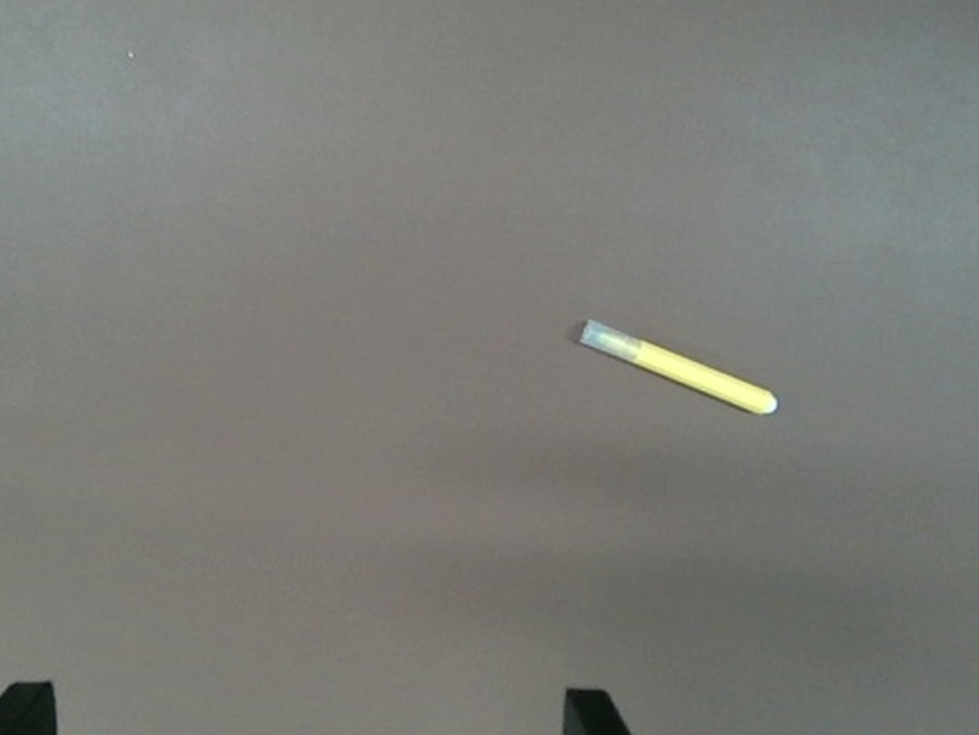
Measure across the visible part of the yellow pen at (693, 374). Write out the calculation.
Actual size: about 13.7 cm
Opposite edges: (581, 329), (775, 407)
Size in pixels = sqrt((775 - 581)^2 + (407 - 329)^2) = 209 px
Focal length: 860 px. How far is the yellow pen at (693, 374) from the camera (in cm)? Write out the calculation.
Distance = focal length * actual size / size in pixels = 860 * 13.7 / 209 = 56.4 cm
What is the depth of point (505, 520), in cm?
57.4
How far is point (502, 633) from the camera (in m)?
0.589
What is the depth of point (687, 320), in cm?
55.0
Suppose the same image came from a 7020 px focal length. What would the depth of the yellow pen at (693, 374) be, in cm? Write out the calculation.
Distance = focal length * actual size / size in pixels = 7020 * 13.7 / 209 = 460.2 cm
